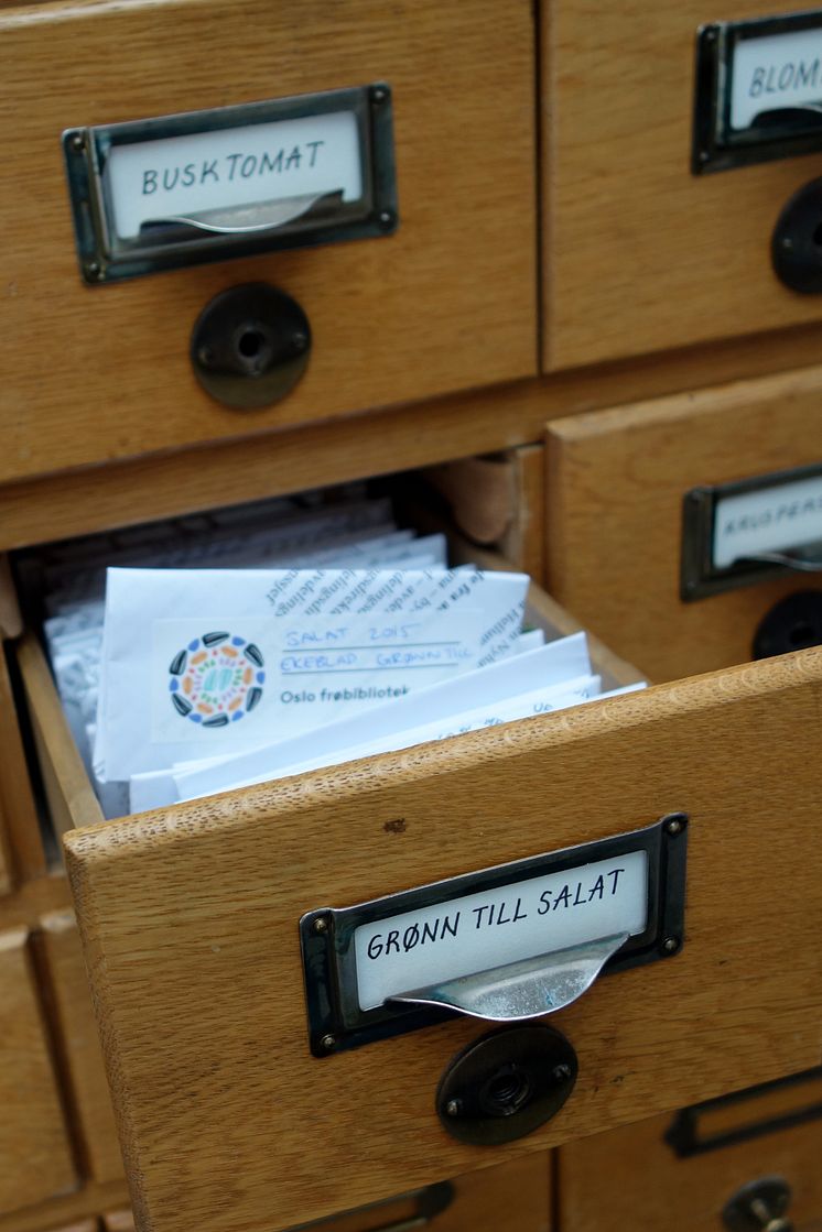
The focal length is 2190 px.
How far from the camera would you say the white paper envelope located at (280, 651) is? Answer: about 0.530 metres
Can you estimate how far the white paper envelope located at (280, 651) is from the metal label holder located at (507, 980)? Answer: about 0.112 metres
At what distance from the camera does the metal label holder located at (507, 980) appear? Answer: about 0.457 metres
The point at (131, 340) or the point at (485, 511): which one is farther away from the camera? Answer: the point at (485, 511)
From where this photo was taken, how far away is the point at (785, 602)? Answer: about 0.610 metres
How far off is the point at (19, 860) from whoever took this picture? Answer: about 0.558 metres
